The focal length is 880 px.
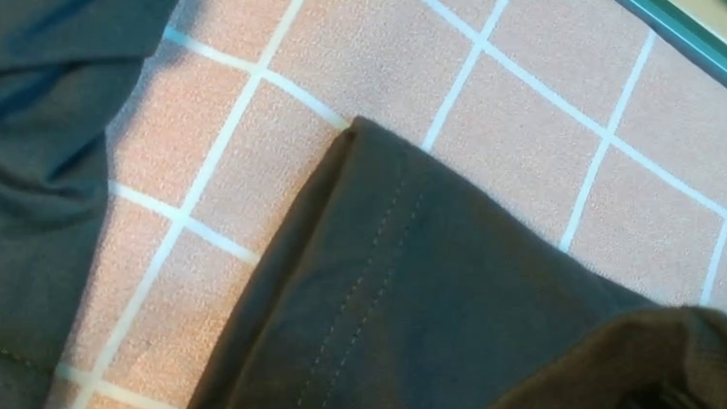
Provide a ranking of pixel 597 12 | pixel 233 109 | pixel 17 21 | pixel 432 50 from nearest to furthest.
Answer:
1. pixel 17 21
2. pixel 233 109
3. pixel 432 50
4. pixel 597 12

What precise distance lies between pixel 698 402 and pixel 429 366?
112 mm

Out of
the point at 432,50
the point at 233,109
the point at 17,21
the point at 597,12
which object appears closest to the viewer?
the point at 17,21

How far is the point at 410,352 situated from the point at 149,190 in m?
0.072

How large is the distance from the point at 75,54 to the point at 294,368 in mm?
83

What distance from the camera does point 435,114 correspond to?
227 millimetres

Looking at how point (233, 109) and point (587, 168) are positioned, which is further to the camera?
point (587, 168)

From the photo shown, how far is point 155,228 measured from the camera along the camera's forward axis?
0.193 metres

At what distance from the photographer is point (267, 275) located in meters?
0.201

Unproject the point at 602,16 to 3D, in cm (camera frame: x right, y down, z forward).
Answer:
(6.8, -5.4, 25.2)

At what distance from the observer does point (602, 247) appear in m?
0.240

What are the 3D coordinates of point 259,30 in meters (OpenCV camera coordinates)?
(-0.024, -0.041, 0.209)

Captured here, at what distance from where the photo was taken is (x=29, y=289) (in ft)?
0.586

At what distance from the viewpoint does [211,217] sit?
0.198 m

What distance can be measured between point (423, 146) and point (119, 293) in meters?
0.084

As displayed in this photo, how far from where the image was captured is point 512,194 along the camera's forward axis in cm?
23.2

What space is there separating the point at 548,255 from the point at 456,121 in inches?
1.69

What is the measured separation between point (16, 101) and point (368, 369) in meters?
0.097

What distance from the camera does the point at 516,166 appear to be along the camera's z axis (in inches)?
9.19

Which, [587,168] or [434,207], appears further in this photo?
[587,168]

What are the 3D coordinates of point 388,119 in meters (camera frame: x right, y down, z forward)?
(0.006, -0.022, 0.222)

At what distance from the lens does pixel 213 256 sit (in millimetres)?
198

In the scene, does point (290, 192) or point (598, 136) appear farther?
point (598, 136)
